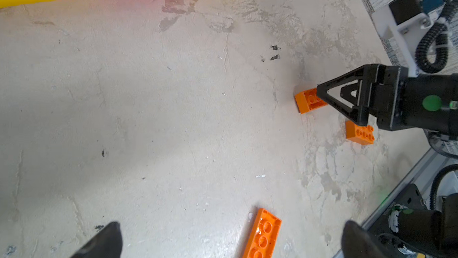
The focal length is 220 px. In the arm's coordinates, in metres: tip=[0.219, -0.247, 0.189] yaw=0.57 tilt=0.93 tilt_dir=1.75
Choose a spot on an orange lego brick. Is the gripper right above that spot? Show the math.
Orange lego brick: pixel (260, 246)
Going straight down, the gripper lands at: (159, 209)
Error right in the picture ≈ 0.119 m
Error up in the picture ≈ -0.041 m
Picture right, in the arm's axes = (cos(yaw), sin(yaw)) = (cos(0.57), sin(0.57)) = (0.842, 0.540)
Picture up, in the arm's axes = (-sin(yaw), cos(yaw)) = (-0.540, 0.842)
Move = error right × picture right + error up × picture up = 0.119 × (0.842, 0.540) + (-0.041) × (-0.540, 0.842) = (0.122, 0.030) m
Goal = tip + move = (0.219, -0.247) + (0.122, 0.030) = (0.341, -0.217) m
Distance to move = √(0.122² + 0.030²) = 0.126 m
Lined up (within 0.02 m)? 0.126 ≥ 0.02, so no
